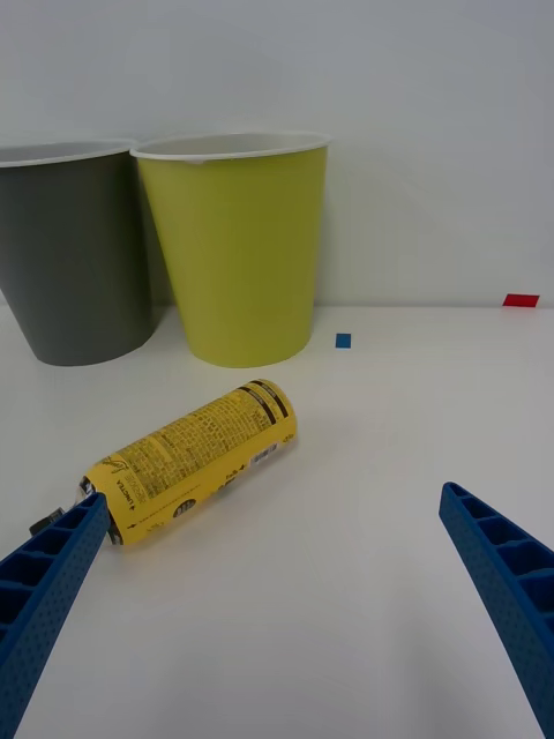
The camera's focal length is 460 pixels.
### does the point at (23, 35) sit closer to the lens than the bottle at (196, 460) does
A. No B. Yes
A. No

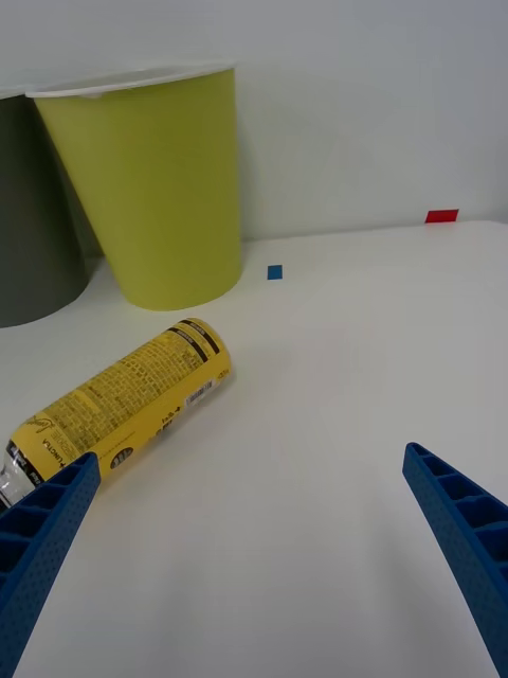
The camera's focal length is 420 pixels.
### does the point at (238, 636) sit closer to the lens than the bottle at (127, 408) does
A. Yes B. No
A. Yes

